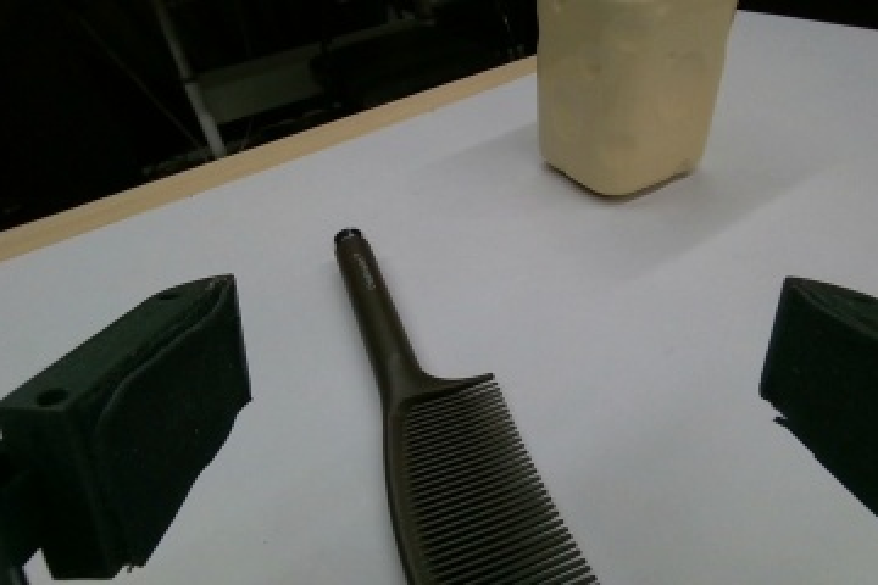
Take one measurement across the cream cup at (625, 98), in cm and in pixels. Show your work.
True span ≈ 9.9 cm
Opposite edges: (537, 98), (715, 98)
Span in pixels = 715 - 537 = 178 px
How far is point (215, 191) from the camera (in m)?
0.367
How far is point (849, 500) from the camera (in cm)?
16.6
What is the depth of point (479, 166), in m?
0.358
